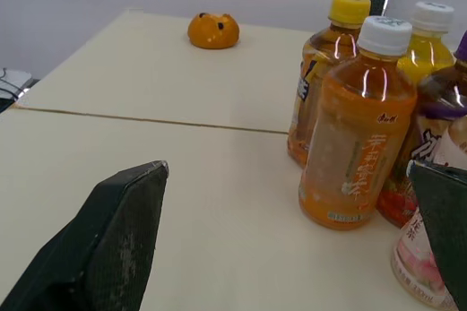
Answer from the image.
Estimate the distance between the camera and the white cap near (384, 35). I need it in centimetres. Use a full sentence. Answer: The estimated depth of the white cap near (384, 35) from the camera is 20.5cm.
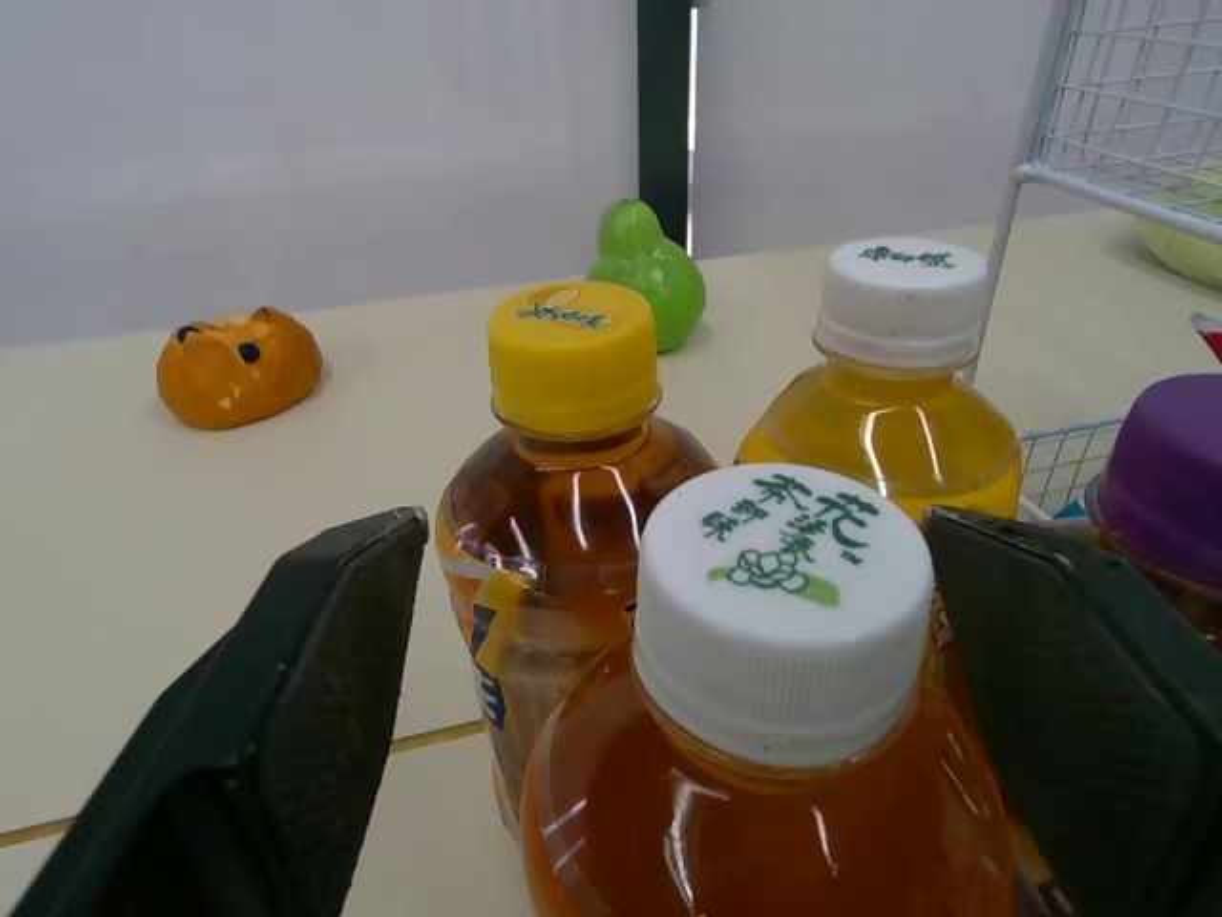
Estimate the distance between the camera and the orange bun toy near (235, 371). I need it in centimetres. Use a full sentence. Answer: The estimated depth of the orange bun toy near (235, 371) from the camera is 39.2cm.
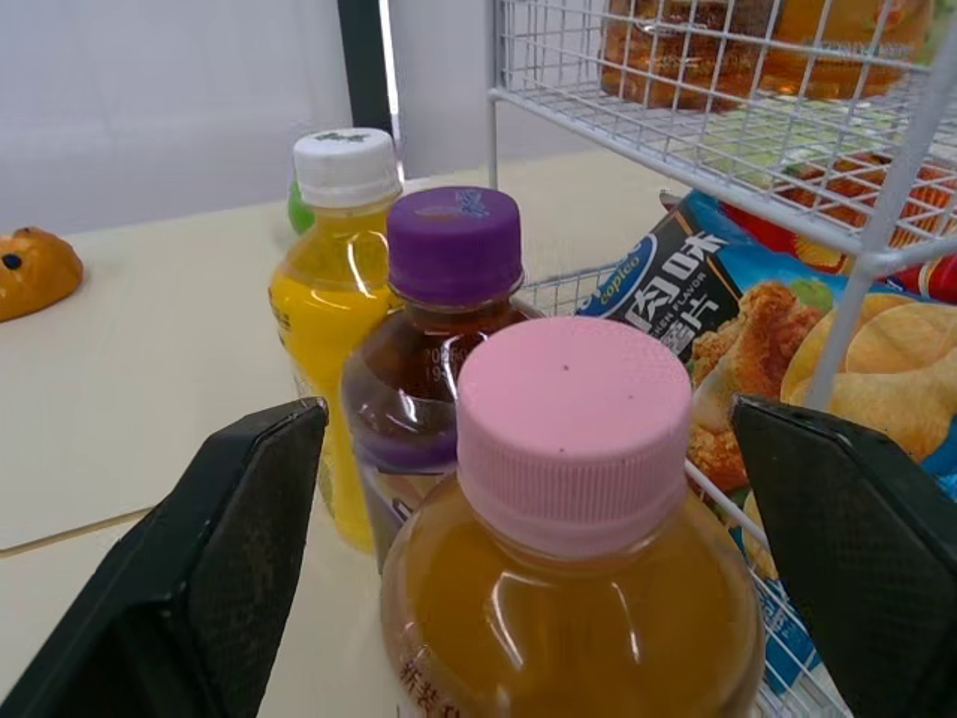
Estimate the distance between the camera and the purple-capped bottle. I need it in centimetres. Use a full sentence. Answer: The estimated depth of the purple-capped bottle from the camera is 12.2cm.
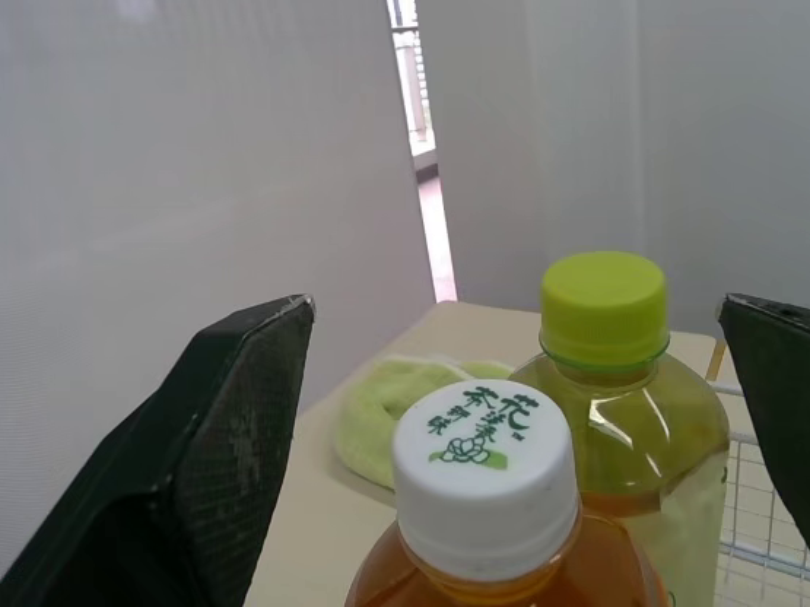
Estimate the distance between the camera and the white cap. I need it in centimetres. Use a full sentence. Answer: The estimated depth of the white cap from the camera is 7.5cm.
